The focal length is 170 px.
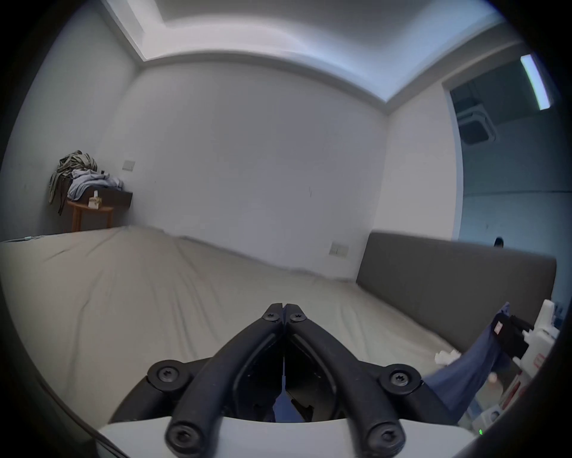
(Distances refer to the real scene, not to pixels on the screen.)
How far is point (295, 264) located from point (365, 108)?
179.0 centimetres

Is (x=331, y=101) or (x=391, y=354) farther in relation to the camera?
(x=331, y=101)

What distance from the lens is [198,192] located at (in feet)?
4.174

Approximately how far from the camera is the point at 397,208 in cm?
119.8

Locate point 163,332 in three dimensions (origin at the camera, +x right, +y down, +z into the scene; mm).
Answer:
(-306, 255, 300)

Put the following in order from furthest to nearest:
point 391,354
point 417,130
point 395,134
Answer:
point 395,134
point 417,130
point 391,354

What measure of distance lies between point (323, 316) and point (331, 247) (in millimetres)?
846

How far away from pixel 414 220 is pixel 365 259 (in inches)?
22.10

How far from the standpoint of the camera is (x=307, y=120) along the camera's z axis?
4.396 ft

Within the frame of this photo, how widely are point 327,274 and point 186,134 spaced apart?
1.820 meters

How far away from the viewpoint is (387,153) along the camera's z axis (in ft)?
4.666

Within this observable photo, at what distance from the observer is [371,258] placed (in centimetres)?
130.6

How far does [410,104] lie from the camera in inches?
41.23

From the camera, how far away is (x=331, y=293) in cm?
100.7

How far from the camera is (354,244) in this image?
1.471m

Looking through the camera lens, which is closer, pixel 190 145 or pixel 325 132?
pixel 190 145

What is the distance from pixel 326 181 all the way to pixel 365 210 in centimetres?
47.3

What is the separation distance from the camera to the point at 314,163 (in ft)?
4.518

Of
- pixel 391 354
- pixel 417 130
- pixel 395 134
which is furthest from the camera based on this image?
pixel 395 134

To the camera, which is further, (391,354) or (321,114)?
(321,114)

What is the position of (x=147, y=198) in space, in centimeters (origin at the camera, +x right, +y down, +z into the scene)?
(-127.6, -28.8, 119.8)

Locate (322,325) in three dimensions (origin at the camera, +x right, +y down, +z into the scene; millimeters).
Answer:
(140, 374, 587)

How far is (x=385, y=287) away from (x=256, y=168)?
4.451 ft
